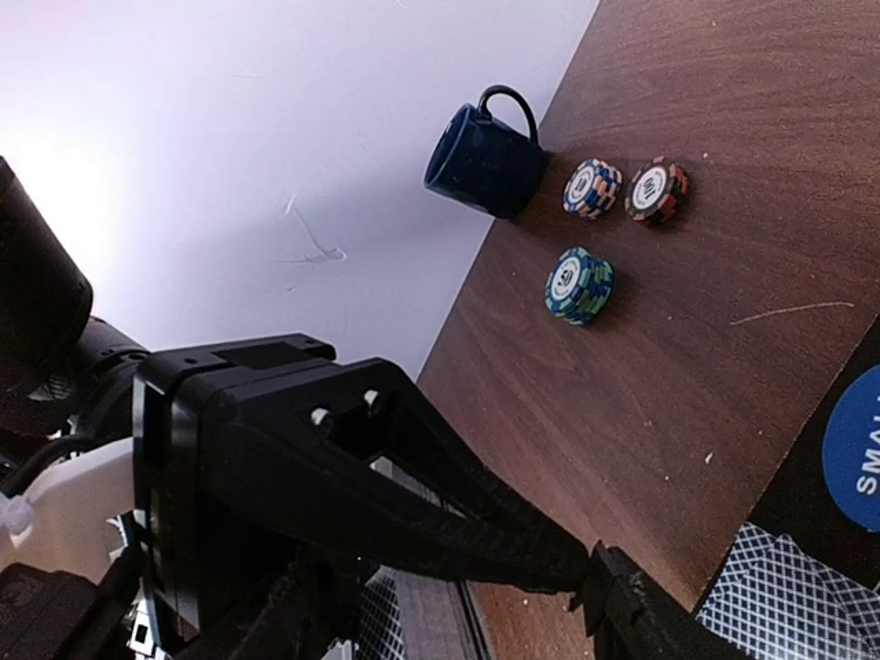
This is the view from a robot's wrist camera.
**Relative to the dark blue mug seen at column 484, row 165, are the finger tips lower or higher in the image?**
The finger tips are lower in the image.

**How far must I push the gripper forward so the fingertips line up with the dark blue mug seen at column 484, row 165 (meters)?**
Estimated 0.34 meters.

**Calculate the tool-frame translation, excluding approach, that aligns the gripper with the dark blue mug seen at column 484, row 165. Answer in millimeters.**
It's 30 millimeters to the right and 59 millimeters up in the gripper's frame.

